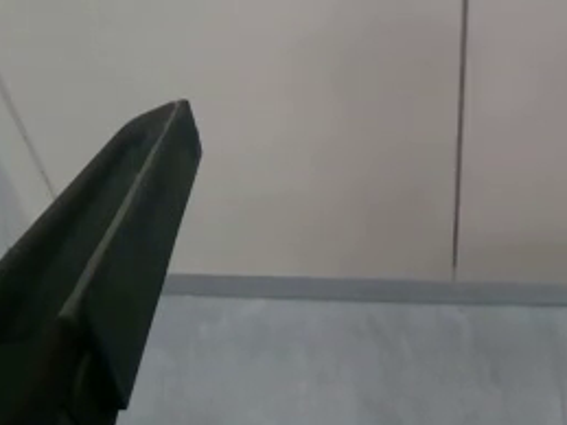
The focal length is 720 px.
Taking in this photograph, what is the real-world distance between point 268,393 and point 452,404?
0.686 ft

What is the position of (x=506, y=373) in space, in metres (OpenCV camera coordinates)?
(0.256, 0.186, 0.792)

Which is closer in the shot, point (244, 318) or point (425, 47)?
point (425, 47)

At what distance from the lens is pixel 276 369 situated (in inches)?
33.48

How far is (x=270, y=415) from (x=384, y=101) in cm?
39.8

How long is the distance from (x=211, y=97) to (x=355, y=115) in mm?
127

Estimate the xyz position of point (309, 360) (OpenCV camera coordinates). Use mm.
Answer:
(34, 173, 851)

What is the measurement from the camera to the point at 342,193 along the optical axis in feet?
2.27

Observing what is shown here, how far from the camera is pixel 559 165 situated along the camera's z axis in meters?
0.62

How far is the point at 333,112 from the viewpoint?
621 mm

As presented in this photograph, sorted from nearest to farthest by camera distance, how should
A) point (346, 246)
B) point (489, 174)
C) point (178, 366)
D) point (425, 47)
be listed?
point (425, 47), point (489, 174), point (346, 246), point (178, 366)

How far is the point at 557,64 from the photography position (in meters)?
0.54

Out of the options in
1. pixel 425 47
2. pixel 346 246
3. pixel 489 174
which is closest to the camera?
pixel 425 47

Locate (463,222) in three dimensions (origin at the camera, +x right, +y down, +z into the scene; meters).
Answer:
(0.181, 0.011, 0.696)

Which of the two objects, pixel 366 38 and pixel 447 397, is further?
pixel 447 397

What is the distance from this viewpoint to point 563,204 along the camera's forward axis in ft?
2.15

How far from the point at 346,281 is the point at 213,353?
17.9cm

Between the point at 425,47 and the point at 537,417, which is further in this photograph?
the point at 537,417

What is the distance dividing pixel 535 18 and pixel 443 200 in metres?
0.22

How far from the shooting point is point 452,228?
704 millimetres

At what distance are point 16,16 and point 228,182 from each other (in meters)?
0.23

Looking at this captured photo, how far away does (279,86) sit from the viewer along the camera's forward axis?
2.001ft

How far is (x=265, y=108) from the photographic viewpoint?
0.63 meters
